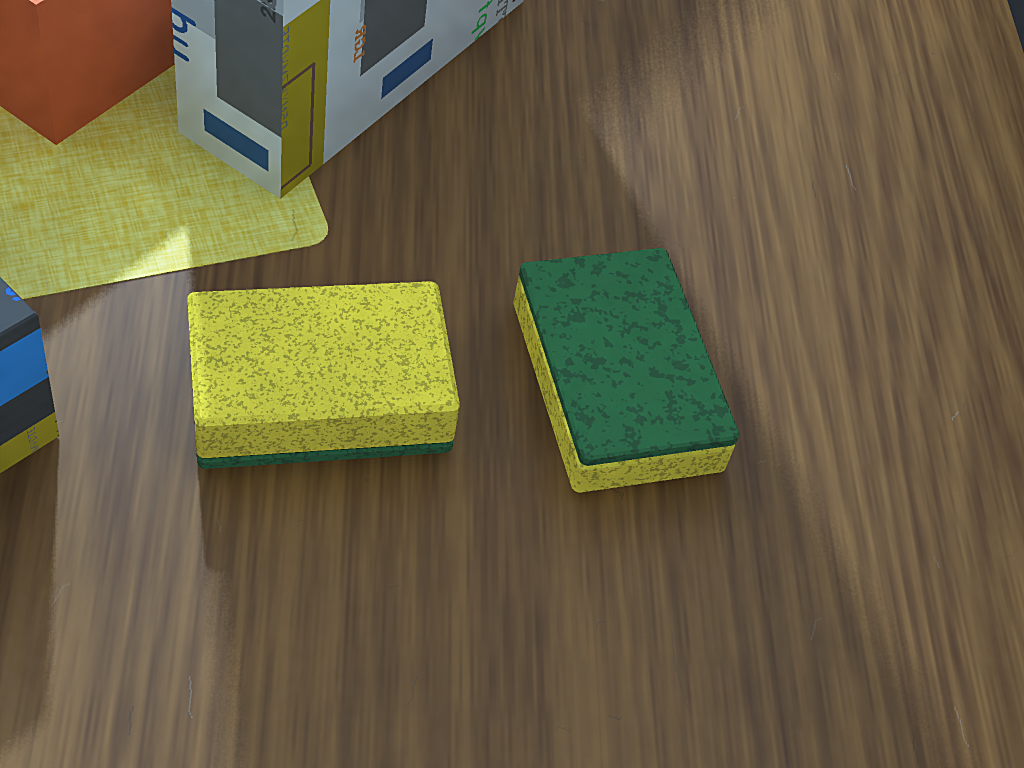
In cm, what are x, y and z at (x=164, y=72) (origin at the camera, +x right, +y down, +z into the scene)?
(-15.3, -13.7, 70.1)

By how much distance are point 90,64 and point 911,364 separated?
36.0cm

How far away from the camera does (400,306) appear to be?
600mm

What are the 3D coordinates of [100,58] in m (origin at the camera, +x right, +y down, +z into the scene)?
(-0.170, -0.135, 0.659)

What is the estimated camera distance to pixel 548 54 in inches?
29.17

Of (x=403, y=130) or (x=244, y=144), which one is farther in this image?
(x=403, y=130)

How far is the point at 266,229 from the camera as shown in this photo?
654mm

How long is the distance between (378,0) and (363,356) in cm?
15.5

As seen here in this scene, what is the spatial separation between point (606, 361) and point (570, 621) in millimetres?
102

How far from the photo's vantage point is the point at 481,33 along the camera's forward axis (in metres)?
0.740

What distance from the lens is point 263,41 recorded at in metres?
0.604

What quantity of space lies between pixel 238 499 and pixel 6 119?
0.215 metres

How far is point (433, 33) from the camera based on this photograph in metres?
0.698

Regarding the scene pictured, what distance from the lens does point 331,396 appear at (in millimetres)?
571

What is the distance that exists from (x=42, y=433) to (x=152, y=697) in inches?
4.31

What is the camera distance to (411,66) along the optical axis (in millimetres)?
698

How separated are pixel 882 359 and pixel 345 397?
0.228 m

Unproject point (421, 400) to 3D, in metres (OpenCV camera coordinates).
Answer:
(-0.033, 0.006, 0.575)

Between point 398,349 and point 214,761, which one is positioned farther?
point 398,349

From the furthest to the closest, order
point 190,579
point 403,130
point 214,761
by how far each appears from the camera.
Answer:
point 403,130 → point 190,579 → point 214,761

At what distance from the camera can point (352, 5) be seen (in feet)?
2.051

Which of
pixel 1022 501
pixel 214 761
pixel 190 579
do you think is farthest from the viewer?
pixel 1022 501
